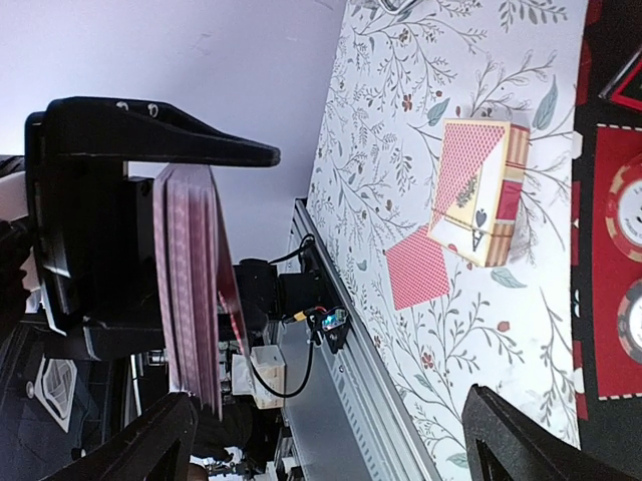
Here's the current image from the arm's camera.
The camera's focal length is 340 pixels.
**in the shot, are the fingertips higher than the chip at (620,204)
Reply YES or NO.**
NO

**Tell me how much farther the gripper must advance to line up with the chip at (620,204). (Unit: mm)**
38 mm

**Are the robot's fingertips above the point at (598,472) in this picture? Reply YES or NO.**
YES

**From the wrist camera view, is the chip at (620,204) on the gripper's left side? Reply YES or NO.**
NO

